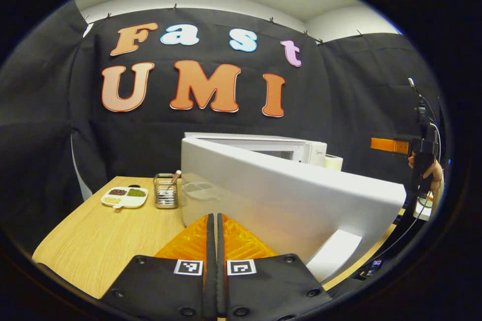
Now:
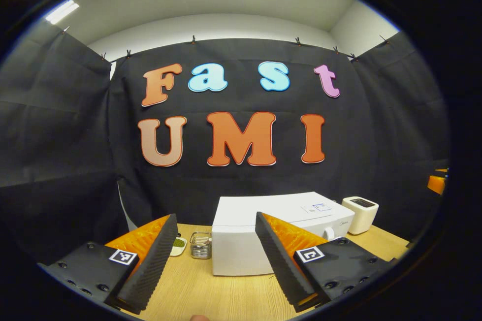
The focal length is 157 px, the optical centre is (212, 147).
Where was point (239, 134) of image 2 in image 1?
[204, 80]
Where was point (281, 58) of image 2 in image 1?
[252, 28]
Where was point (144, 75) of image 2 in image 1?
[119, 31]
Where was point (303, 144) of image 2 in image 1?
[264, 97]
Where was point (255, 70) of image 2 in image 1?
[226, 33]
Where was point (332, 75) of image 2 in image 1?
[296, 49]
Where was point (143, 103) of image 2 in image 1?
[112, 53]
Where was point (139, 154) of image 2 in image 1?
[98, 102]
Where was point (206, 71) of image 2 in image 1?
[180, 29]
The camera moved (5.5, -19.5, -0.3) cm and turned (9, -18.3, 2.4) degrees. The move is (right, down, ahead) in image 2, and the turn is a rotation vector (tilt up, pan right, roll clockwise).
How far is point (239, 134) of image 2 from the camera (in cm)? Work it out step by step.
Same point in image 1: (204, 80)
Lens distortion: too large to triangulate
Depth ≈ 81.3 cm
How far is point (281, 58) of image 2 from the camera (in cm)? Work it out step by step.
Same point in image 1: (252, 28)
Lens distortion: too large to triangulate
Depth ≈ 79.5 cm
